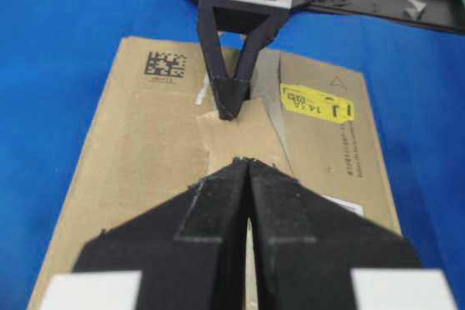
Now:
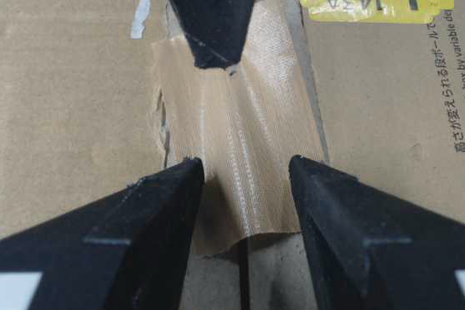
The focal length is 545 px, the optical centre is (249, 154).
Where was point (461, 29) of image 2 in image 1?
[356, 129]
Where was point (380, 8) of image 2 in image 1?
[319, 112]
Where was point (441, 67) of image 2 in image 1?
[344, 141]
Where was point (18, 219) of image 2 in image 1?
[138, 165]
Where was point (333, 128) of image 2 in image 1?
[289, 154]
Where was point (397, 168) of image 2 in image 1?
[319, 175]
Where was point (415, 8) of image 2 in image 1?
[335, 116]
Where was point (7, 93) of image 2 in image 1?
[134, 117]
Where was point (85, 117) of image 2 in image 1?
[171, 131]
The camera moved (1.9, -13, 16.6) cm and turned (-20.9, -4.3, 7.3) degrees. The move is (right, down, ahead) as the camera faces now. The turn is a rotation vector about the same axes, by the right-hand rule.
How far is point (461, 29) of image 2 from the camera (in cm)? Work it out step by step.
In image 1: (356, 129)
Lens distortion: small
With the camera's turn undone = (356, 129) rotated by (20.9, 4.3, -7.3) degrees = (394, -104)
Parallax in y = -104 - 29 = -133 px
Pixels from centre = -104 - 154 = -258 px
Depth = (focal length × move down - pixels from centre × move ahead) / parallax = (545 × (-13) - (-258) × 16.6) / (-133) = (-7085 - (-4282.8)) / (-133) = -2802.2 / (-133) = 21.1 cm
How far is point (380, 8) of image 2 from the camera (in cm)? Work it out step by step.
In image 1: (319, 112)
Lens distortion: small
With the camera's turn undone = (319, 112) rotated by (20.9, 4.3, -7.3) degrees = (351, -118)
Parallax in y = -118 - 8 = -126 px
Pixels from centre = -118 - 154 = -272 px
Depth = (focal length × move down - pixels from centre × move ahead) / parallax = (545 × (-13) - (-272) × 16.6) / (-126) = (-7085 - (-4515.2)) / (-126) = -2569.8 / (-126) = 20.4 cm
